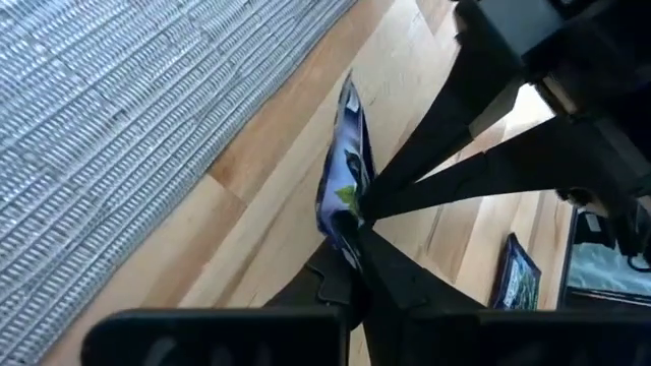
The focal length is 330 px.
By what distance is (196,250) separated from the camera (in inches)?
3.70

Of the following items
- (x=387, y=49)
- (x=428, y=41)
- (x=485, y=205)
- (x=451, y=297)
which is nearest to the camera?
(x=451, y=297)

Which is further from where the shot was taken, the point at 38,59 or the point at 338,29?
the point at 338,29

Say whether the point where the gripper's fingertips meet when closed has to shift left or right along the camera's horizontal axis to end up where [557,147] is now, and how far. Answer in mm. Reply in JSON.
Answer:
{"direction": "right", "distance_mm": 53}

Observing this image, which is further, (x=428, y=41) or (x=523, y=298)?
(x=523, y=298)

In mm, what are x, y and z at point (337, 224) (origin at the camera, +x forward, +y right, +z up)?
(88, 2, -10)

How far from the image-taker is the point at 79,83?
77 mm

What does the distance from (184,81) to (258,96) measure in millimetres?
24

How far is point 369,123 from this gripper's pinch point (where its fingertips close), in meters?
0.057

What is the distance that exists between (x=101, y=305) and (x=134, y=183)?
0.100 feet

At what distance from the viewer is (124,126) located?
0.083 meters

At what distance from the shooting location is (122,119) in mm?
82

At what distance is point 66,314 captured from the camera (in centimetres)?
7.4

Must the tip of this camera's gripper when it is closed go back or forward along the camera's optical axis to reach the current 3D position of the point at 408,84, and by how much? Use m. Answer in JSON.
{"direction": "forward", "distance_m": 0.053}

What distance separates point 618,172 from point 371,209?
0.074 metres

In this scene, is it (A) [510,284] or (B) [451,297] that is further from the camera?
(A) [510,284]

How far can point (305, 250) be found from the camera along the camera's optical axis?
12.0 centimetres

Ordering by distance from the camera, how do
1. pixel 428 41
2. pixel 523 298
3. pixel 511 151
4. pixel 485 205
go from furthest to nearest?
pixel 523 298 > pixel 485 205 > pixel 428 41 > pixel 511 151

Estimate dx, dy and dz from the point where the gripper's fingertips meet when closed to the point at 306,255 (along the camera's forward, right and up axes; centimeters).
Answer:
(1.0, -1.8, -0.6)

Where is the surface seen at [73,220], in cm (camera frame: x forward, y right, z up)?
(7.6, -5.9, -0.8)

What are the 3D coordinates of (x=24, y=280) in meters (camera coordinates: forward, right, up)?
(0.070, -0.065, -0.020)

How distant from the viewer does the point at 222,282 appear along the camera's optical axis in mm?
99

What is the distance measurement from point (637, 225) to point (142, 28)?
675mm

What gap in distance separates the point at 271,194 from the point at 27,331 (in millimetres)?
67

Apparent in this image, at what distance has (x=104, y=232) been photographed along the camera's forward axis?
0.260 feet

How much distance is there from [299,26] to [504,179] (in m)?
0.087

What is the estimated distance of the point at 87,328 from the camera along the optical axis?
0.252 ft
